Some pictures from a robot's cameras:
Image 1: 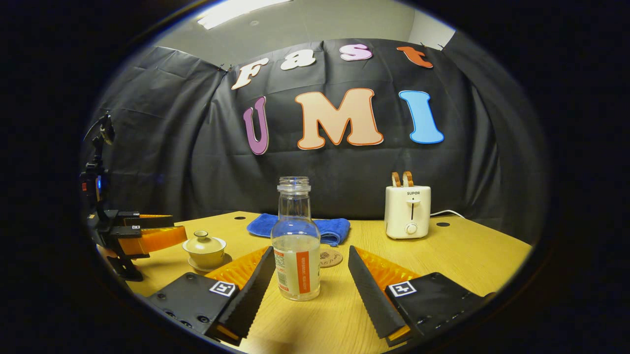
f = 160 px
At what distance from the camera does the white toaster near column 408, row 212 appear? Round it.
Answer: 36 centimeters.
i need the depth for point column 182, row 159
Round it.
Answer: 69 centimeters.
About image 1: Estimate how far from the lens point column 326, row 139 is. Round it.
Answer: 65 centimeters.
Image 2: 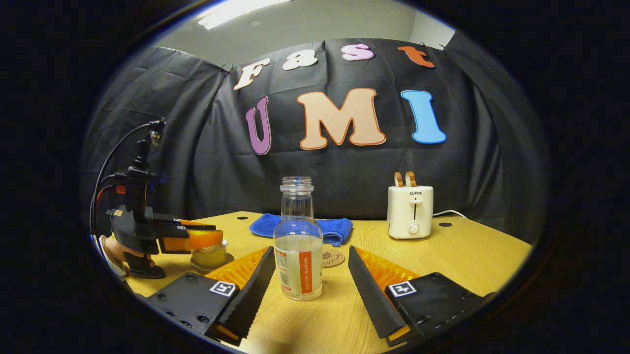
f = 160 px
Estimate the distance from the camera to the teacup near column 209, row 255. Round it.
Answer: 20 centimeters.
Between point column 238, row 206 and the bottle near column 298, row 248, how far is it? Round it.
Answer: 81 centimeters.
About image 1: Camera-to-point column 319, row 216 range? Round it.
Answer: 68 centimeters.
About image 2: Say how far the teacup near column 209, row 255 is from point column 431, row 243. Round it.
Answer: 50 centimeters.
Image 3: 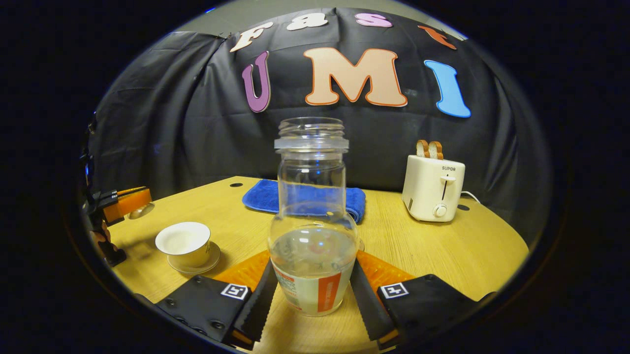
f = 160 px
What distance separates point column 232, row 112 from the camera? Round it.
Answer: 61 centimeters.
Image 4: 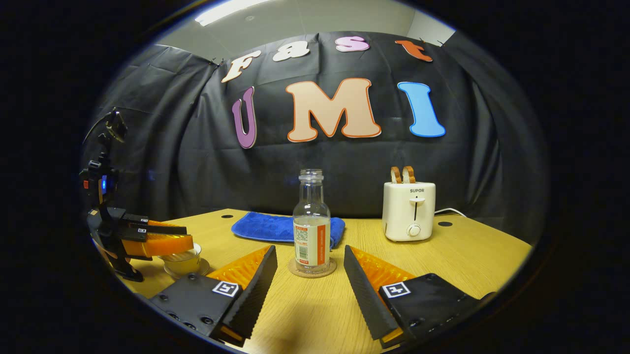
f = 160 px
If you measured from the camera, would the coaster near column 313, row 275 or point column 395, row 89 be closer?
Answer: The coaster near column 313, row 275.
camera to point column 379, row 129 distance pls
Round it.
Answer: 53 centimeters.
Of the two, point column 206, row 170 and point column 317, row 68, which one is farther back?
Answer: Point column 206, row 170.
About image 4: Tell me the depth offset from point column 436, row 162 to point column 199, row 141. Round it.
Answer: 30 centimeters.
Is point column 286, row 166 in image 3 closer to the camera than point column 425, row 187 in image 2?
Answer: Yes.
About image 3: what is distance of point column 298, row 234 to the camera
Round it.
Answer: 9 centimeters.
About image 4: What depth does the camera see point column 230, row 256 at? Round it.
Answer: 27 centimeters.
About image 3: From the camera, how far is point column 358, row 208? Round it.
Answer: 33 centimeters.
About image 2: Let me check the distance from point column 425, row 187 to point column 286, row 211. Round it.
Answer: 36 centimeters.
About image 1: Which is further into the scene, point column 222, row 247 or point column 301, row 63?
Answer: Point column 301, row 63.
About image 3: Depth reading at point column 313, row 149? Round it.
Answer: 8 centimeters.
